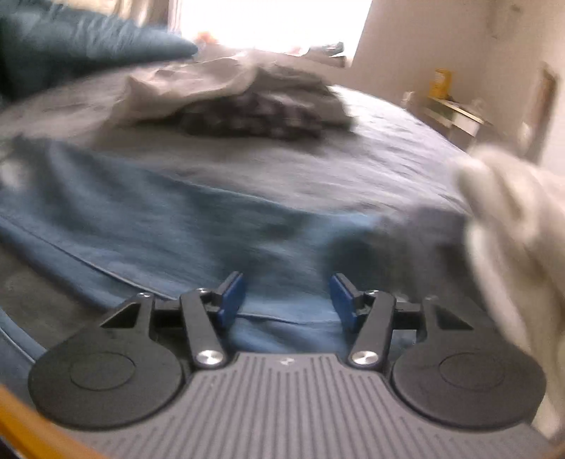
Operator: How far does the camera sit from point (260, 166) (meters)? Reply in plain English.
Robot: Somewhere near 0.269 m.
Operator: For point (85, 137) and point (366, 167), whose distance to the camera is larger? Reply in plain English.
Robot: That's point (366, 167).
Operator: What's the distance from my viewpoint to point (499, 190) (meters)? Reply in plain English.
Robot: I'd estimate 0.146 m.
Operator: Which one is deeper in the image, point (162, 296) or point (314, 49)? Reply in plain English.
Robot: Point (314, 49), by depth.
